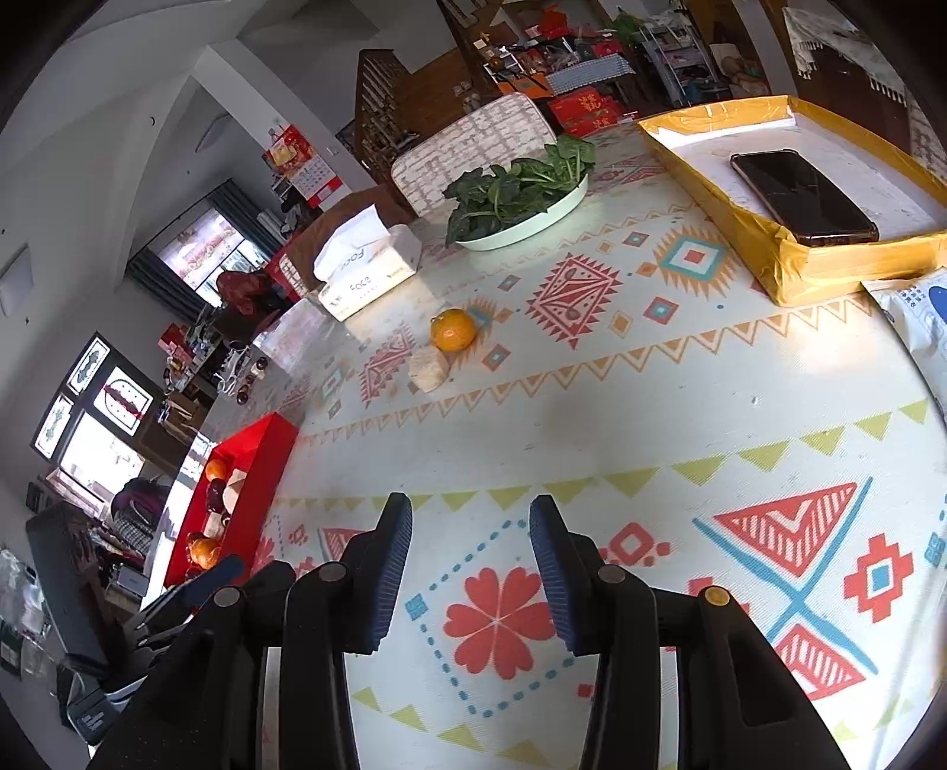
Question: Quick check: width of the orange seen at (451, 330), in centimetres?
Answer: 3.3

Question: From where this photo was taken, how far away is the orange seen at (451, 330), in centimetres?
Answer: 25.7

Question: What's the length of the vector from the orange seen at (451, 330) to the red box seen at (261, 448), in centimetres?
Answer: 23.2

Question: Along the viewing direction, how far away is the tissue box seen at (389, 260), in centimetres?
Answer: 42.0

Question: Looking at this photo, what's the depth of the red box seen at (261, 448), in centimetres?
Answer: 32.6

